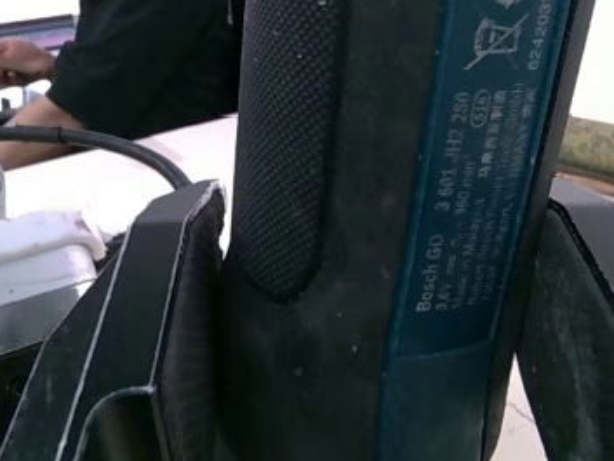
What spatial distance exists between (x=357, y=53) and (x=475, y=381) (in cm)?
4.0

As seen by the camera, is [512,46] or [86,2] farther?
[86,2]

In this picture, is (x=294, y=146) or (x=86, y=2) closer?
(x=294, y=146)

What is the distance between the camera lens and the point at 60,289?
150 mm

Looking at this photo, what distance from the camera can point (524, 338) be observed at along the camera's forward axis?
0.083 meters

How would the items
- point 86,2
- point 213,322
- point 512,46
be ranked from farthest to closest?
point 86,2
point 213,322
point 512,46

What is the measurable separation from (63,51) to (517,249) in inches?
38.83

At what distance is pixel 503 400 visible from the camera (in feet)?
0.282

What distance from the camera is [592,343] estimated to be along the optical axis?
6.6 cm

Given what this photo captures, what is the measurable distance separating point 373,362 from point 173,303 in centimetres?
2.3

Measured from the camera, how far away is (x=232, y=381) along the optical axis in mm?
83

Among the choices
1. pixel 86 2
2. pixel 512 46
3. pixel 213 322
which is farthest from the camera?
pixel 86 2

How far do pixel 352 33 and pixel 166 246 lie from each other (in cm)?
3.1

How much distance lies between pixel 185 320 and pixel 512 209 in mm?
35

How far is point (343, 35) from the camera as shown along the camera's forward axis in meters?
0.061

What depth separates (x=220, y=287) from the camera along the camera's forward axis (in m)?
0.084

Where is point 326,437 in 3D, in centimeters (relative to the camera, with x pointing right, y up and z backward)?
(0.2, -2.3, -7.9)

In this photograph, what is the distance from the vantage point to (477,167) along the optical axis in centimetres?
6.6

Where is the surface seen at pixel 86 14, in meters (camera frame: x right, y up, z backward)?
(-0.329, 0.320, -0.975)

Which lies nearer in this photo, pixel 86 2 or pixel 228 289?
pixel 228 289

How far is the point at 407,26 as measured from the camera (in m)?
0.060

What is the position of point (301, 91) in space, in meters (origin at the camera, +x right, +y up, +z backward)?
(-0.001, 0.014, -0.065)
